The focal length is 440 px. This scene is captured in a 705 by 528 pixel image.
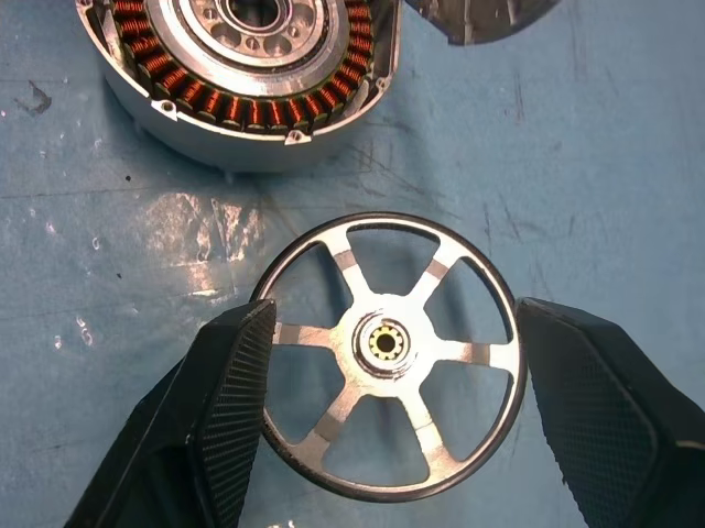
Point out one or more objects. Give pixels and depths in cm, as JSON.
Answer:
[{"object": "spoked rotor", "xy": [388, 354], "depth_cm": 13.2}]

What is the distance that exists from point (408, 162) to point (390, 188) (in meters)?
0.01

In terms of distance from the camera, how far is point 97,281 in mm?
135

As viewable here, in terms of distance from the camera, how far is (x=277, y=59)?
0.14 m

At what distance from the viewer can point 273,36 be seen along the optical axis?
0.449 ft

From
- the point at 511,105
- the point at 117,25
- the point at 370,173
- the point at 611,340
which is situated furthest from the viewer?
the point at 511,105

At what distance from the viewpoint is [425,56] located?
0.19 metres

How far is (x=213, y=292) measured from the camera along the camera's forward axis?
0.478ft

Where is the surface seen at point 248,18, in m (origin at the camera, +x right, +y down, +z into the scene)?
(-0.031, -0.079, 0.137)

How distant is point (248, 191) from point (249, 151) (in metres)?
0.03

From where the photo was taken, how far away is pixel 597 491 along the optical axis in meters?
0.07

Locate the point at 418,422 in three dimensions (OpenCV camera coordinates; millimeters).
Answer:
(21, 47, 130)

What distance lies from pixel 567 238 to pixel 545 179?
3.0cm

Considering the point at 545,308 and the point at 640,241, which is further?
the point at 640,241

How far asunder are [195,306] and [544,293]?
14.9 centimetres

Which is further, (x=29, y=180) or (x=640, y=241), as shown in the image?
(x=640, y=241)

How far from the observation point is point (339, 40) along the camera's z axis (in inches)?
5.55

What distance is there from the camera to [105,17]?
4.83 inches
